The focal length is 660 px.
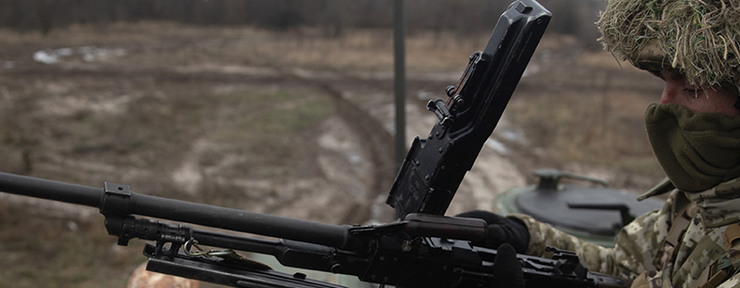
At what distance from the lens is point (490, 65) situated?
94.7 inches

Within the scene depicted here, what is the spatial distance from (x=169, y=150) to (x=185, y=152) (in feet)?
1.08

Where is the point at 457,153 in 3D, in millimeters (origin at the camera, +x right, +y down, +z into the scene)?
(328, 36, 2434)

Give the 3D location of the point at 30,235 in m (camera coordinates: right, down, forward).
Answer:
(-4.51, 1.23, 8.88)

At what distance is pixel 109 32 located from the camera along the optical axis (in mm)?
25760

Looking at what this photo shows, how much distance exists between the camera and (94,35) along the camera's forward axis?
25.3m

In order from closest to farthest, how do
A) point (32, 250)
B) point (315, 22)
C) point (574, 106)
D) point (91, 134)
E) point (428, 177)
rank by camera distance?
point (428, 177)
point (32, 250)
point (91, 134)
point (574, 106)
point (315, 22)

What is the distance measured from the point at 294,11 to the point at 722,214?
74.2ft

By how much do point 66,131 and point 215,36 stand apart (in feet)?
48.0

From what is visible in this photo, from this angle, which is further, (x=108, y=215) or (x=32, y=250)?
(x=32, y=250)

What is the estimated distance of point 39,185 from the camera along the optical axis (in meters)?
2.07

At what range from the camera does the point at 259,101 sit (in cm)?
1756

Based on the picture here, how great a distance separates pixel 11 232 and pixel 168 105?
7859mm

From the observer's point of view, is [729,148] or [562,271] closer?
[729,148]

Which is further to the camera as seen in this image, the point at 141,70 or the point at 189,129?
the point at 141,70

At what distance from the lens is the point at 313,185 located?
11424 mm

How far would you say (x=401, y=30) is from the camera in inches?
218

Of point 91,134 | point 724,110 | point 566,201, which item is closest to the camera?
point 724,110

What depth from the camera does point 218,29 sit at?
2724cm

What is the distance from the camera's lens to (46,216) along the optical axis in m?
9.53

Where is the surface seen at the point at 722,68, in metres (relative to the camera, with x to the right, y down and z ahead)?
(1.02, -0.22, 1.85)

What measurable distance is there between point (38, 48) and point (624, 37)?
23277 millimetres

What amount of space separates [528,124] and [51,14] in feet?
57.0
